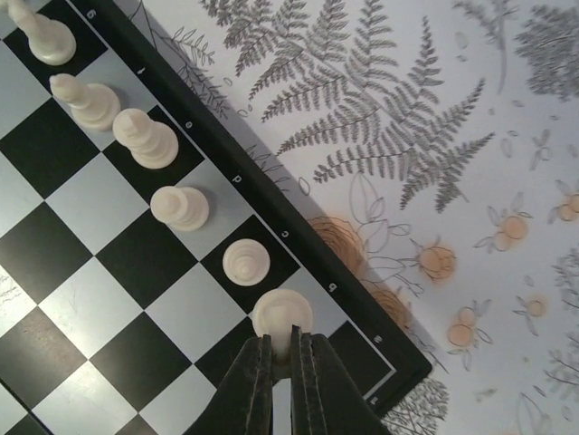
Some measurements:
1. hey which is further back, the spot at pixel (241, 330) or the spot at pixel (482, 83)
spot at pixel (482, 83)
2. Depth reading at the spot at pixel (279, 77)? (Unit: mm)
189
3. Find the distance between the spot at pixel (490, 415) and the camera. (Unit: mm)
197
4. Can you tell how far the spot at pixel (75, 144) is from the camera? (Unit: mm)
163
